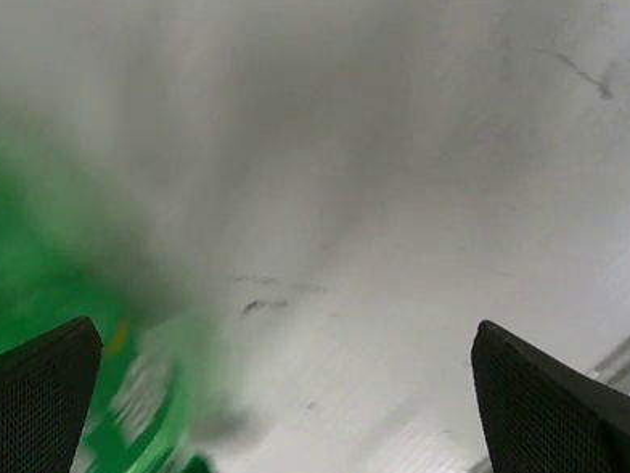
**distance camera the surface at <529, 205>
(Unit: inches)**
Estimated at 7.7 in.

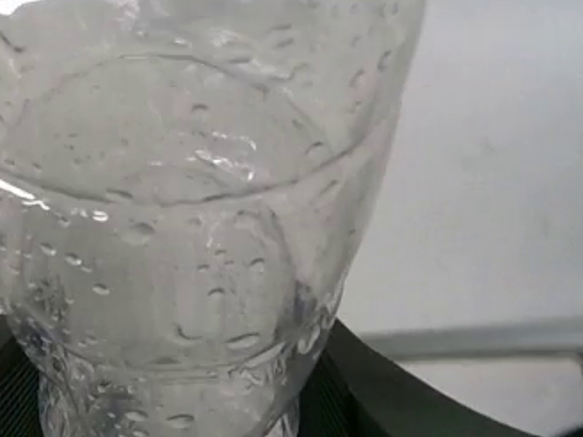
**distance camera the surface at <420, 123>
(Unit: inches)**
Estimated at 16.6 in.

